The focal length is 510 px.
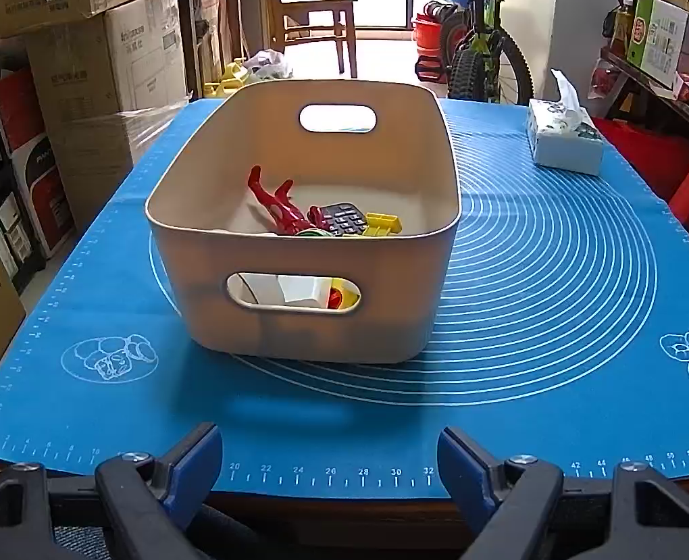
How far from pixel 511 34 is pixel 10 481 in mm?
2206

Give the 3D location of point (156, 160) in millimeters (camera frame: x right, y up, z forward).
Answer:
(-252, 164, 634)

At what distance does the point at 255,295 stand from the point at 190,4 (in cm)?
133.2

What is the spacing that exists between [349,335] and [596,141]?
1.498 feet

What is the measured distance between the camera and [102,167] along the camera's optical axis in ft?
3.80

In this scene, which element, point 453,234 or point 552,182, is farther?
point 552,182

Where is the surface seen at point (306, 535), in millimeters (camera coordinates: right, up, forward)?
(-23, -156, 281)

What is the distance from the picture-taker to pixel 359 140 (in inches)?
21.06

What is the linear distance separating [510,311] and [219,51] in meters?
1.83

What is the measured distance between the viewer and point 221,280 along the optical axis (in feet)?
0.99

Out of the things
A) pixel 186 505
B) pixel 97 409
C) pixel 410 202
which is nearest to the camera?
pixel 186 505

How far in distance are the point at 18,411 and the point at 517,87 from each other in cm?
176.0

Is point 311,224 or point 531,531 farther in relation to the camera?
point 311,224

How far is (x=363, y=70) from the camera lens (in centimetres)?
255.1

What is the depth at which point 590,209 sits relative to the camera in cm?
53.5

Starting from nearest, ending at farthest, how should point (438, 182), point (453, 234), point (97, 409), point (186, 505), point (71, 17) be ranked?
point (186, 505)
point (453, 234)
point (97, 409)
point (438, 182)
point (71, 17)

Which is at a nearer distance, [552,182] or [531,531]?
[531,531]

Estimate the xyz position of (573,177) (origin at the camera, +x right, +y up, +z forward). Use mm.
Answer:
(295, 135, 595)

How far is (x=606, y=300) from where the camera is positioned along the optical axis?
41.1 cm

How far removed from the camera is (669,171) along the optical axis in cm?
109.9

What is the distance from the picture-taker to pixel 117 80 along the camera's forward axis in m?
1.01

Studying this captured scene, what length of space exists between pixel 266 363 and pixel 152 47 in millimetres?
1108

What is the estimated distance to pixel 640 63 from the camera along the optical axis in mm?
1106
